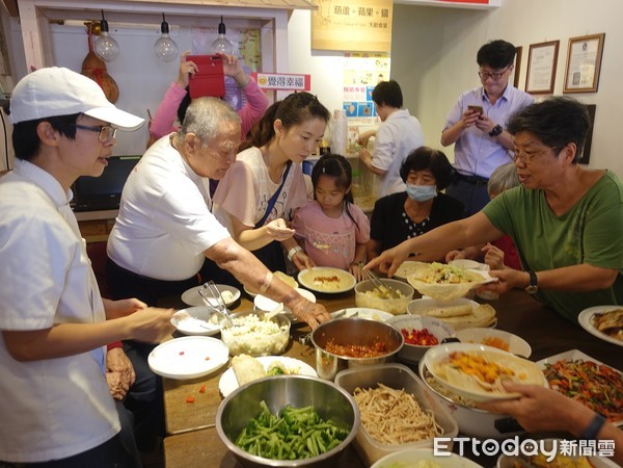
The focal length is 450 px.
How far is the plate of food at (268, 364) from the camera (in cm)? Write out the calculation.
Endpoints: (217, 387), (312, 366)
Physical size ≈ 31.1 cm
Size in the image = √((312 − 217)² + (387 − 366)²) = 97 px
Distance from the camera = focal length × physical size / size in the image = 450 × 31.1 / 97 = 144.3 cm
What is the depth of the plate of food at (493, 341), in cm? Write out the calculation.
Endpoints: (456, 332), (532, 350)
Physical size ≈ 27.8 cm
Size in the image = √((532 − 456)² + (350 − 332)²) = 78 px
Distance from the camera = focal length × physical size / size in the image = 450 × 27.8 / 78 = 160.4 cm
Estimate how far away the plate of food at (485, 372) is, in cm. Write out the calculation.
Endpoints: (428, 372), (543, 373)
Physical size ≈ 32.1 cm
Size in the image = √((543 − 428)² + (373 − 372)²) = 115 px
Distance from the camera = focal length × physical size / size in the image = 450 × 32.1 / 115 = 125.6 cm
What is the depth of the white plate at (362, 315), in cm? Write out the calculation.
Endpoints: (332, 312), (393, 316)
Physical size ≈ 24.7 cm
Size in the image = √((393 − 332)² + (316 − 312)²) = 61 px
Distance from the camera = focal length × physical size / size in the image = 450 × 24.7 / 61 = 182.2 cm
